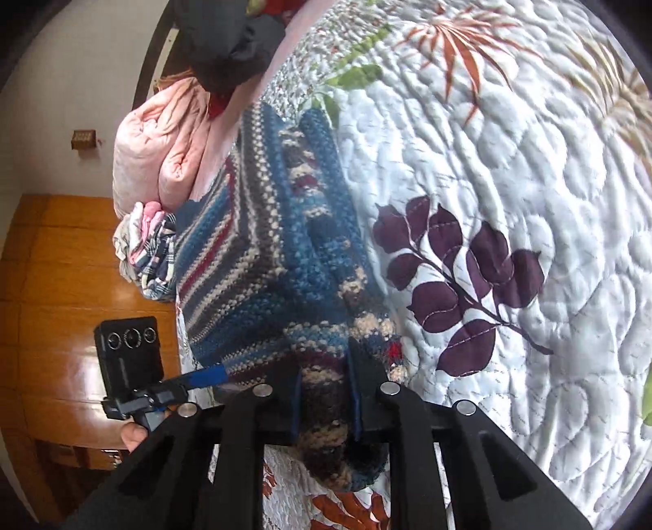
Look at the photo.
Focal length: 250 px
What is the depth value of pixel (322, 396)?
0.094 m
Let me know the depth of the quilted floral bedspread near (509, 184).
0.069 m
Tell me the distance from the viewpoint to pixel (472, 300).
0.083 m
